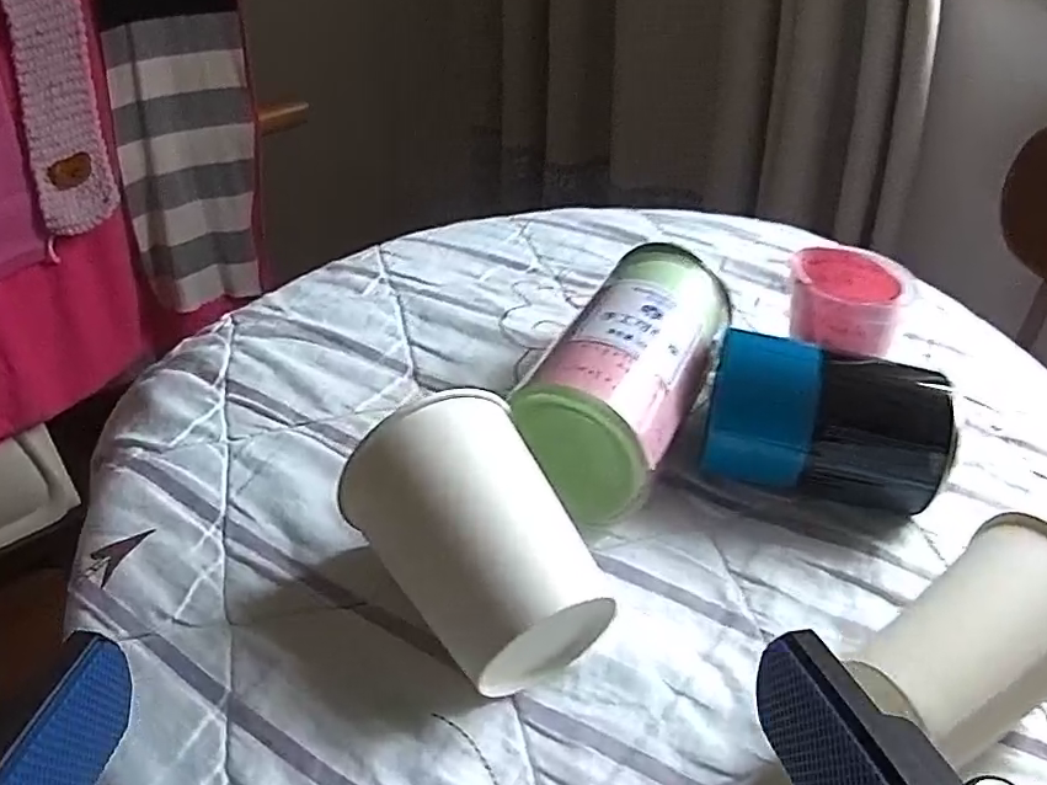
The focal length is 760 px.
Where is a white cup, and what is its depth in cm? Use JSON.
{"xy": [444, 489], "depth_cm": 24.4}
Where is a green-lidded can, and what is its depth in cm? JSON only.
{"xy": [602, 405], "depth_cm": 27.5}
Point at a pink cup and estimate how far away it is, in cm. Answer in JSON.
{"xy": [848, 294], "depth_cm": 33.6}
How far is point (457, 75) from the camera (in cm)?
141.4
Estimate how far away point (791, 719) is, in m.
0.097
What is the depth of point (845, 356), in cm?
29.2
